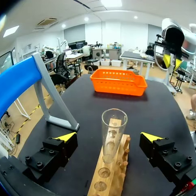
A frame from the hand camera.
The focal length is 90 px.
How far back from the lens is the spot at pixel [34, 98]?
a) 4.1 metres
b) 1.0 metres
c) 2.0 metres
c

Find how much deeper the spot at pixel [77, 40] is than the spot at pixel [144, 124] in this image.
a) 4.5 metres
b) 2.4 metres
a

What's the distance from my viewpoint to the spot at pixel [125, 85]?
a) 1.0 metres
b) 0.4 metres
c) 0.3 metres
d) 0.6 metres
b

Does the gap between the lens and the spot at pixel [112, 53] exceed 2.3 metres?
a) Yes
b) No
a

Distance, the wooden rack located at [114, 173] to the spot at pixel [49, 75]?
a) 0.4 metres
b) 0.3 metres
c) 0.2 metres
b

Can you see whether the wooden rack located at [114, 173] or the spot at pixel [49, 75] is farther from the camera?
a) the spot at pixel [49, 75]
b) the wooden rack located at [114, 173]
a

Camera-to-spot at pixel [175, 75] range?
a) 2.9 metres
b) 4.3 metres
a

